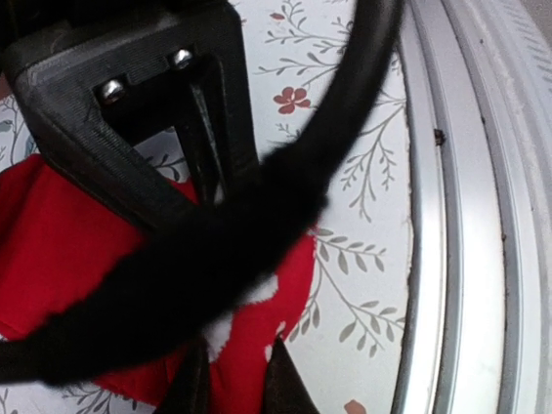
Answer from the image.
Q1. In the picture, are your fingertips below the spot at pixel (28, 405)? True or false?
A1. false

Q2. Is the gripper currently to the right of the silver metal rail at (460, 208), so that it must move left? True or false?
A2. false

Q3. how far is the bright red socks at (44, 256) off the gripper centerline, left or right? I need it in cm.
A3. left by 9 cm

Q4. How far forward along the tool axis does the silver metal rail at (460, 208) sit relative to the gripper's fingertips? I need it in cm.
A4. 4 cm

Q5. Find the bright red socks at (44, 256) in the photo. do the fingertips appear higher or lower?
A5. lower

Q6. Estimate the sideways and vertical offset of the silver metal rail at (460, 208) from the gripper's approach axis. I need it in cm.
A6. right by 9 cm / up by 3 cm

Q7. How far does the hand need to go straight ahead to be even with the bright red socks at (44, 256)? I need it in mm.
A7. 39 mm

